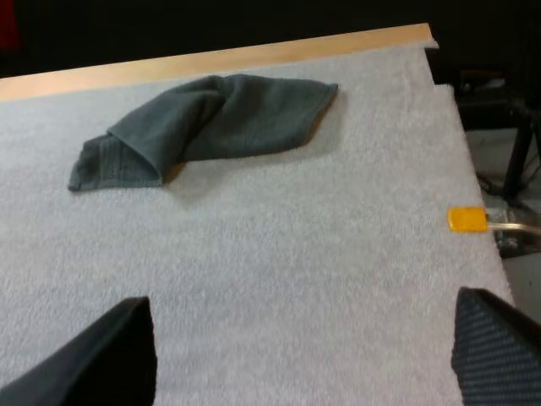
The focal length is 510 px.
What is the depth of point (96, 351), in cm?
8.2
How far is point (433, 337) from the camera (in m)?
0.44
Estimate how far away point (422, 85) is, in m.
0.63
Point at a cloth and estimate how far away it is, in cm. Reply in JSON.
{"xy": [235, 116], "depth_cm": 60.9}
